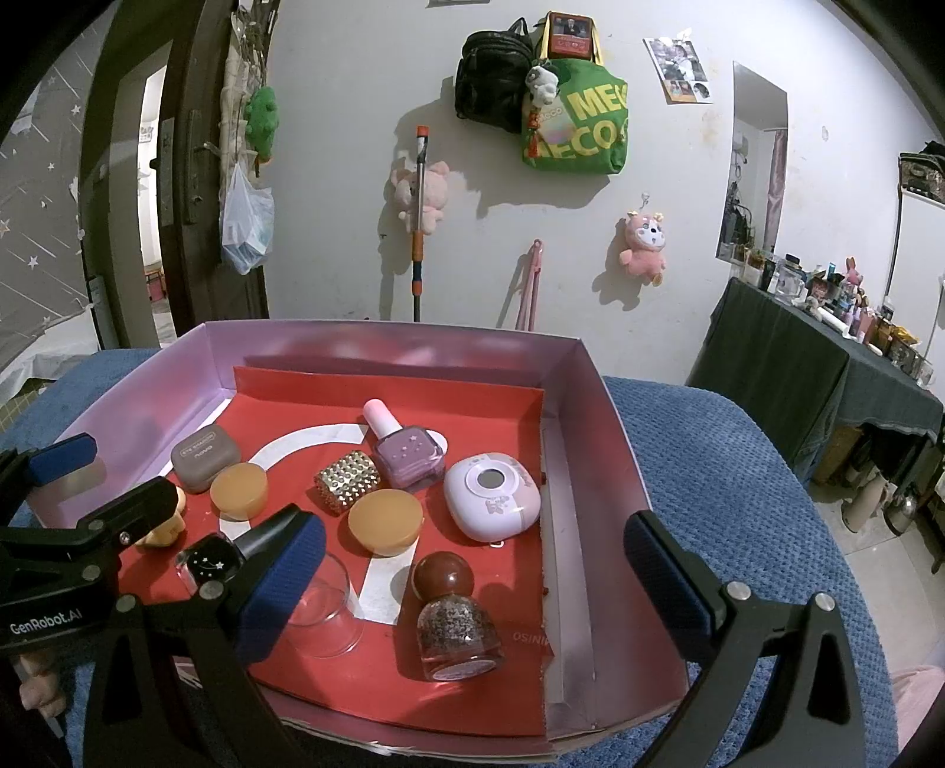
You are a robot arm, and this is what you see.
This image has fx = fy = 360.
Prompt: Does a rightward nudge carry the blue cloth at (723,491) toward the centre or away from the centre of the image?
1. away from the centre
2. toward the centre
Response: 1

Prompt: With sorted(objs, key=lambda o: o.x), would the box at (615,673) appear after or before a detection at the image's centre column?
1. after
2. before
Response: 1

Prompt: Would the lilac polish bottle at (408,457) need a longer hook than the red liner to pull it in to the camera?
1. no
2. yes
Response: 2

